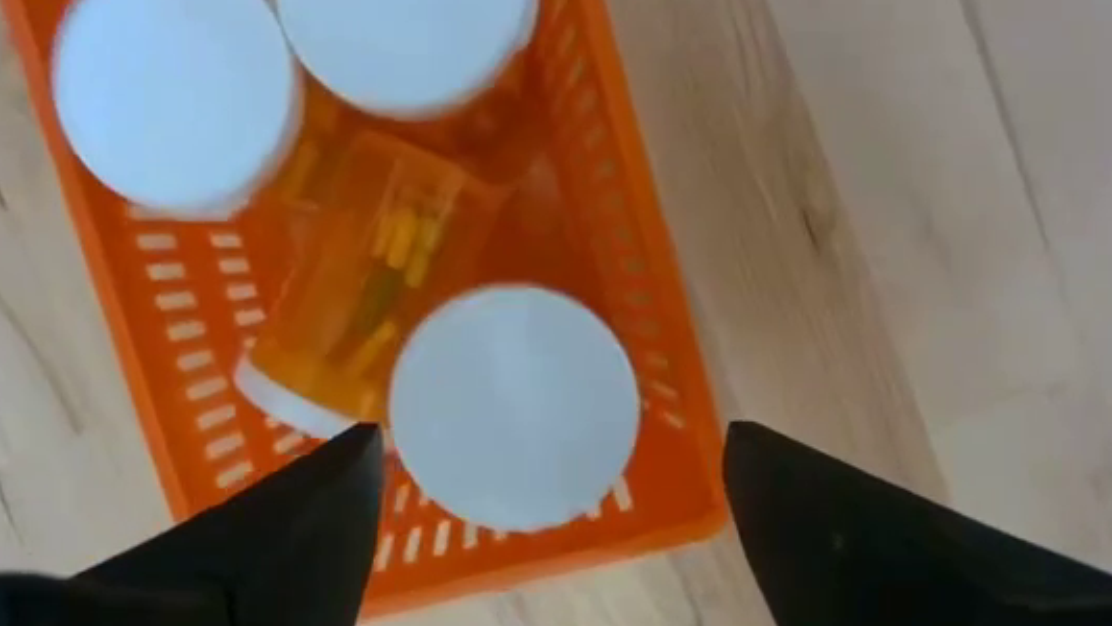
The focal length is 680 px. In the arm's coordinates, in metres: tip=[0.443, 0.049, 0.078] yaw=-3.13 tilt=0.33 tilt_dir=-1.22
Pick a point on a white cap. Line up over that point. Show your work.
White cap: pixel (176, 71)
Where the gripper would land: (563, 441)
Gap right in the image ≈ -0.069 m
Gap up in the image ≈ 0.066 m
Image right, in the arm's axes = (cos(yaw), sin(yaw)) = (cos(-3.13), sin(-3.13)) = (-1.000, -0.012)
Image up, in the arm's axes = (-sin(yaw), cos(yaw)) = (0.012, -1.000)
Move = gap right × image right + gap up × image up = -0.069 × (-1.000, -0.012) + 0.066 × (0.012, -1.000) = (0.070, -0.065) m
Target = tip + move = (0.443, 0.049) + (0.070, -0.065) = (0.513, -0.016) m
Distance to move = √(0.070² + (-0.065)²) = 0.096 m
Already lined up (within 0.02 m)? 0.096 ≥ 0.02, so no
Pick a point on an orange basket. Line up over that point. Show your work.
Orange basket: pixel (186, 276)
Where the gripper would land: (563, 441)
Gap right in the image ≈ -0.091 m
Gap up in the image ≈ 0.032 m
Image right, in the arm's axes = (cos(yaw), sin(yaw)) = (cos(-3.13), sin(-3.13)) = (-1.000, -0.012)
Image up, in the arm's axes = (-sin(yaw), cos(yaw)) = (0.012, -1.000)
Move = gap right × image right + gap up × image up = -0.091 × (-1.000, -0.012) + 0.032 × (0.012, -1.000) = (0.091, -0.031) m
Target = tip + move = (0.443, 0.049) + (0.091, -0.031) = (0.534, 0.018) m
Distance to move = √(0.091² + (-0.031)²) = 0.096 m
Already lined up (within 0.02 m)? 0.096 ≥ 0.02, so no
